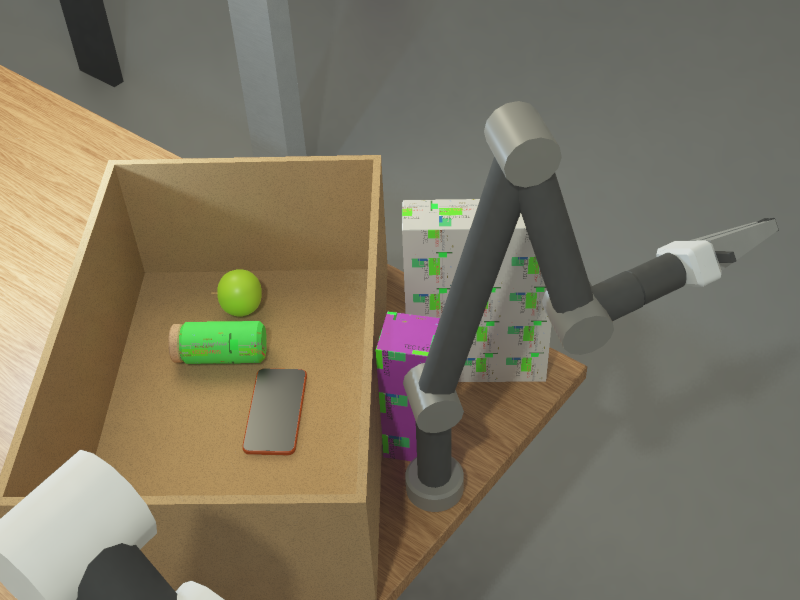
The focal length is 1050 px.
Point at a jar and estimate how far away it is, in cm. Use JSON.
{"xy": [218, 342], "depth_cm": 149.6}
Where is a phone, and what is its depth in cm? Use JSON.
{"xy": [275, 412], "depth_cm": 145.9}
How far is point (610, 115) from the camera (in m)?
3.007
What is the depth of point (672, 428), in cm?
220.5
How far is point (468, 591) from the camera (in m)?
1.953
